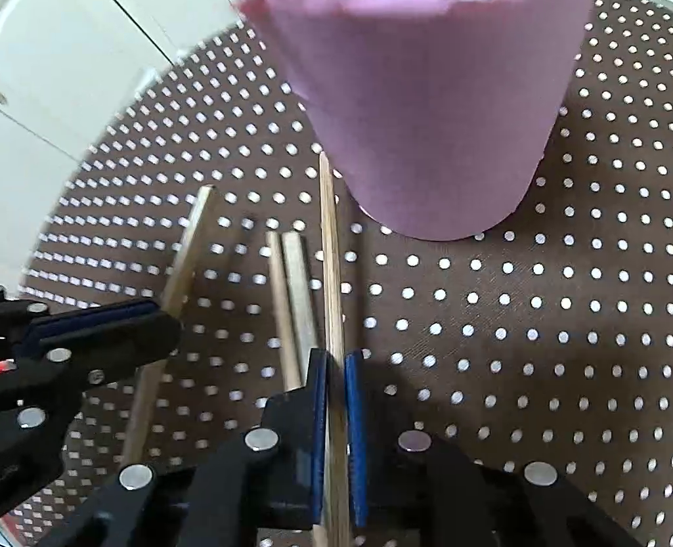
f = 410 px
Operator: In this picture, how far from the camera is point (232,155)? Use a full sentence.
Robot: Relative to the camera, point (232,155) sits at a depth of 16.7 centimeters.
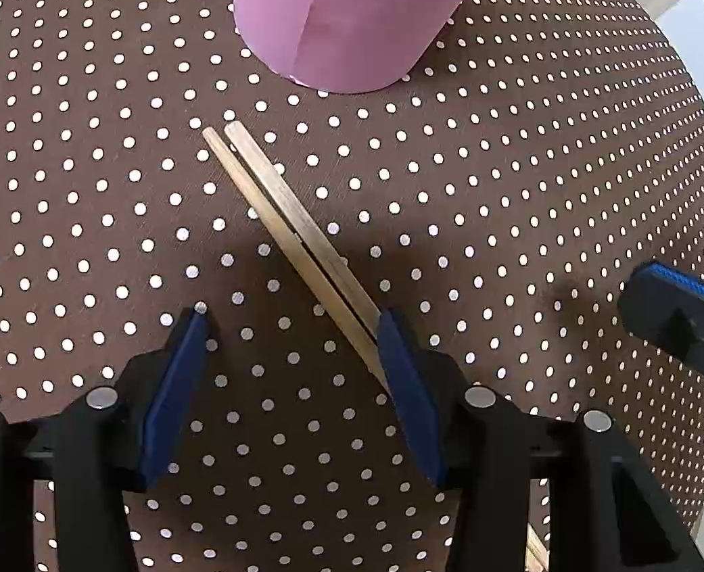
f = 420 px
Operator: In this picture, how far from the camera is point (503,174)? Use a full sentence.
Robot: Relative to the camera, point (503,174) sits at a depth of 15.1 centimeters.
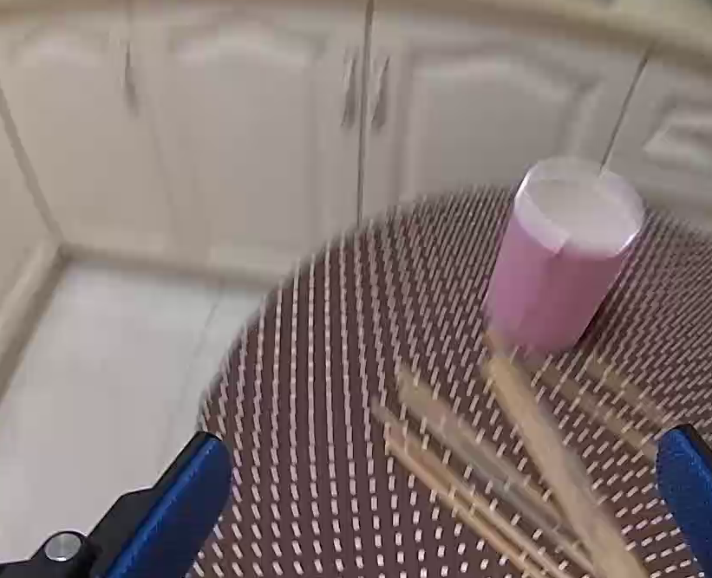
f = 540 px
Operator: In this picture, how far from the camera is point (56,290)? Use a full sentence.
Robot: Relative to the camera, point (56,290) sits at a depth of 123.9 centimeters.
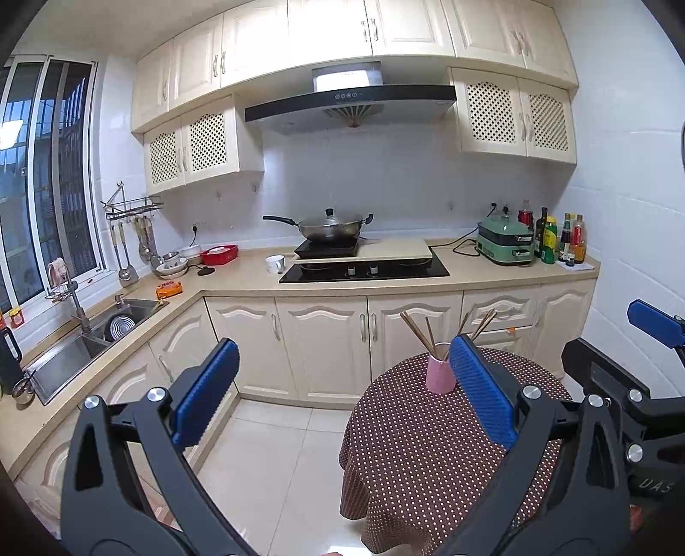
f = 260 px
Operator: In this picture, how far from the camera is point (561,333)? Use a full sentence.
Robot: Relative to the camera, point (561,333) sits at a depth of 98.5 centimeters.
